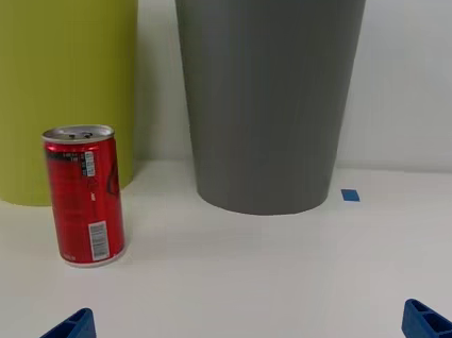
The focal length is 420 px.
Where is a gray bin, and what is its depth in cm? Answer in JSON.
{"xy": [267, 78], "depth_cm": 37.5}
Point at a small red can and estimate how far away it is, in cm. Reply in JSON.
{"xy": [83, 171], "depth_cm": 30.1}
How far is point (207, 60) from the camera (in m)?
0.385
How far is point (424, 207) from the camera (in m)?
0.469
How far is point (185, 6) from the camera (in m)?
0.383
